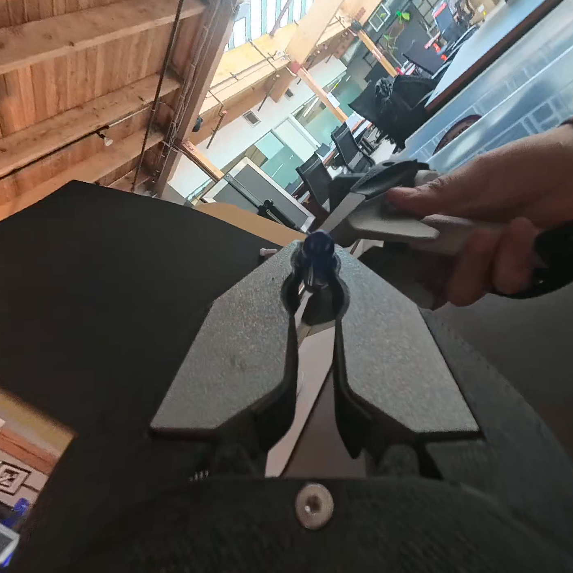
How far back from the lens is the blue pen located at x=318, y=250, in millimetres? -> 121 millimeters.
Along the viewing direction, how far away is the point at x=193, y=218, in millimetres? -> 476 millimeters.
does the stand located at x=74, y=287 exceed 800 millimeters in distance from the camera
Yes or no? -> No.
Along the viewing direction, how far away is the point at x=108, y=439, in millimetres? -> 67 millimeters.
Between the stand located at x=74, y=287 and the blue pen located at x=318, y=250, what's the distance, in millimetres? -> 370 millimeters.
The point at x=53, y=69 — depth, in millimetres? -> 3575 millimeters.
